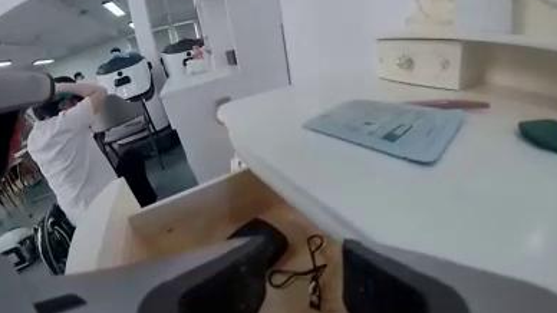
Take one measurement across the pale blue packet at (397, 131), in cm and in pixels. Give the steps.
Actual span: about 15.3 cm
Endpoints: (306, 122), (452, 137)
Span in pixels = sqrt((452 - 306)^2 + (137 - 122)^2) = 147 px
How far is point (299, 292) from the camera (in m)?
0.202
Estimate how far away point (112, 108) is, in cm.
125.6
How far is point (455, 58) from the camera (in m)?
0.278
